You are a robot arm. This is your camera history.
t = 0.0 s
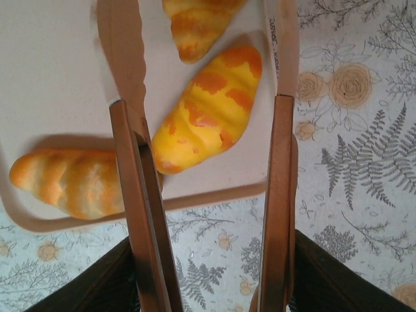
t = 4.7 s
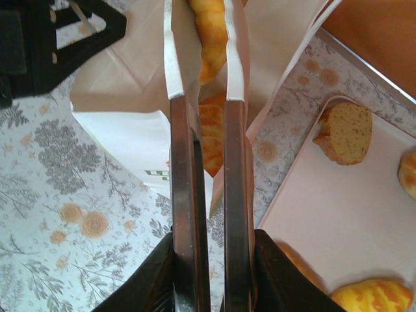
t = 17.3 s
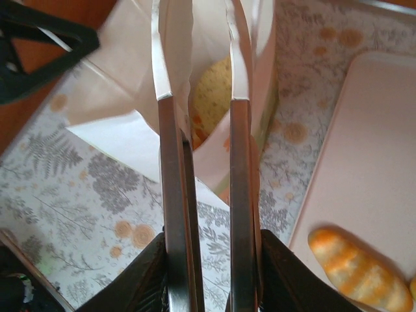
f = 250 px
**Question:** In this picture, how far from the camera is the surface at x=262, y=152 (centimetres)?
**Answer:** Approx. 41.7 centimetres.

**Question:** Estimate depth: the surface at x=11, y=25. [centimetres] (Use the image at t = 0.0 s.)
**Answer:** Approx. 21.7 centimetres.

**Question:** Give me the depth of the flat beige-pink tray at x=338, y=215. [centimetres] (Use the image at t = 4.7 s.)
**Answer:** Approx. 42.4 centimetres.

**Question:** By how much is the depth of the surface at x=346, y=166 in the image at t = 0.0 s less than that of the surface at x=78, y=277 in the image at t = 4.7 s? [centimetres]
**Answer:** 12.3 centimetres.

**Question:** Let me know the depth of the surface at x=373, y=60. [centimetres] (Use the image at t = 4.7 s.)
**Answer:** Approx. 51.6 centimetres.

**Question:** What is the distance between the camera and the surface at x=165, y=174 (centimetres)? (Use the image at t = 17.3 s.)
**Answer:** Approx. 8.4 centimetres.

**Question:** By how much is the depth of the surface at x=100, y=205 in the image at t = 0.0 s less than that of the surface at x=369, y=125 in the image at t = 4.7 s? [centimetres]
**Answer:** 23.3 centimetres.

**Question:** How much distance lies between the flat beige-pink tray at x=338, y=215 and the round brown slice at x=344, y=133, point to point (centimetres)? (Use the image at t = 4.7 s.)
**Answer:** Approx. 14.1 centimetres.

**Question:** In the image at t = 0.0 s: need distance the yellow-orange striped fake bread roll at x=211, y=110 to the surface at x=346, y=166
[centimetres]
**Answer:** Approx. 14.8 centimetres.

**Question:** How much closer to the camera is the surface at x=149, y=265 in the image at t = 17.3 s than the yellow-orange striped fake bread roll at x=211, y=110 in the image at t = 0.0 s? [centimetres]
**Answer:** 12.7 centimetres.

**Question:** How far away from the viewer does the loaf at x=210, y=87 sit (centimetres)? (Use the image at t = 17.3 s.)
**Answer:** Approx. 31.5 centimetres.

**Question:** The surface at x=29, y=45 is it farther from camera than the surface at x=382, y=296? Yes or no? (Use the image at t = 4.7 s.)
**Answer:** No.

